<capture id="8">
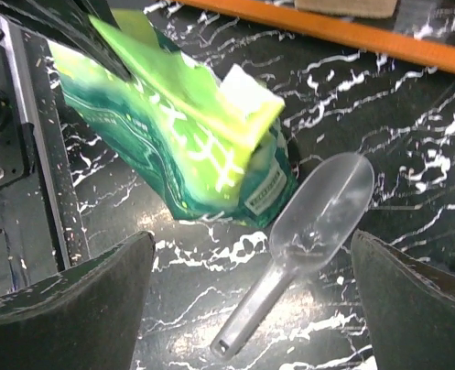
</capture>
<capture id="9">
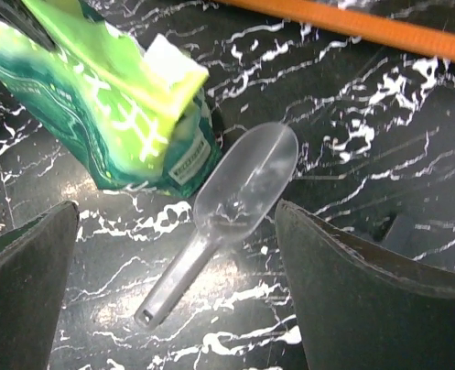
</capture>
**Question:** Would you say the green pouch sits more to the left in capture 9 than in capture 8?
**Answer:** yes

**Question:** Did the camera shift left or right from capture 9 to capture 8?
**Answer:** left

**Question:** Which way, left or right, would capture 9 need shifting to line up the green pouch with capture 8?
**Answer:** right

